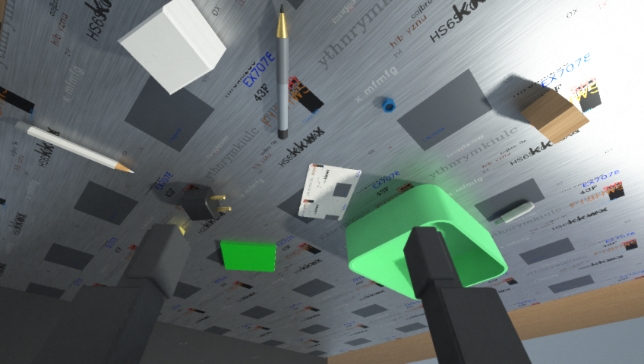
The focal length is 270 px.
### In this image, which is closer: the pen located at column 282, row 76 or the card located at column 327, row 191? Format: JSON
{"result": "pen"}

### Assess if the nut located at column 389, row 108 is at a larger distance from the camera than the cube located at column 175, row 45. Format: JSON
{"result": true}

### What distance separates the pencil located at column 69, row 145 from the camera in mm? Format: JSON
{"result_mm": 238}

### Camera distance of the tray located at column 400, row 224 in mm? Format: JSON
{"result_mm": 282}

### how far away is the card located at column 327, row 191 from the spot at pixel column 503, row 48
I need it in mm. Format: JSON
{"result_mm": 192}

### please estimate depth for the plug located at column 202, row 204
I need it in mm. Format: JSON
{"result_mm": 274}

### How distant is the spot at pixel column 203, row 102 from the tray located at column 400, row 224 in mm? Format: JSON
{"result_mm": 218}

